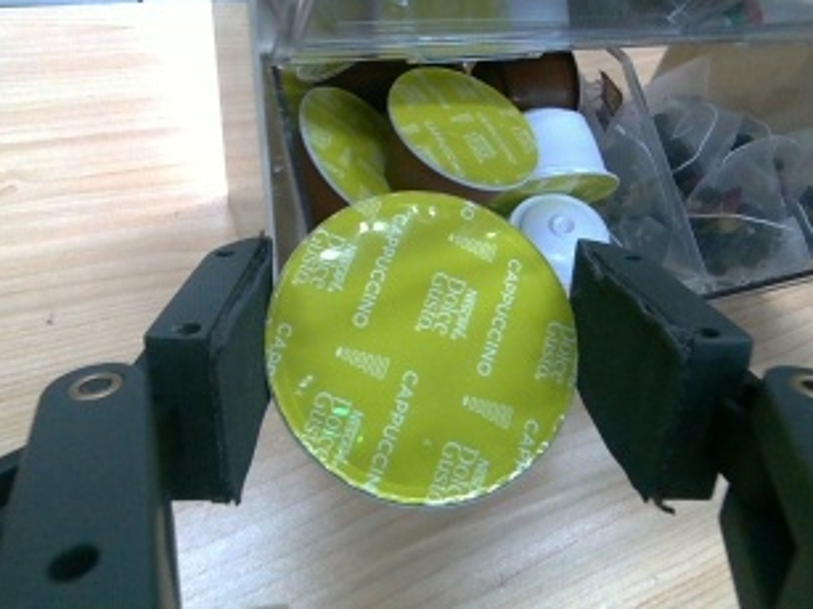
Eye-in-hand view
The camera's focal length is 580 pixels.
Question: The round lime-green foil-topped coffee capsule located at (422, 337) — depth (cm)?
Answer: That's 9 cm.

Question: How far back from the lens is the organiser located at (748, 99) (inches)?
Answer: Close to 11 in.

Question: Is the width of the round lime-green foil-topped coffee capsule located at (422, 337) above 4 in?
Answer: no

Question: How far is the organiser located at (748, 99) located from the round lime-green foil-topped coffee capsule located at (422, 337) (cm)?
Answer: Approximately 27 cm.

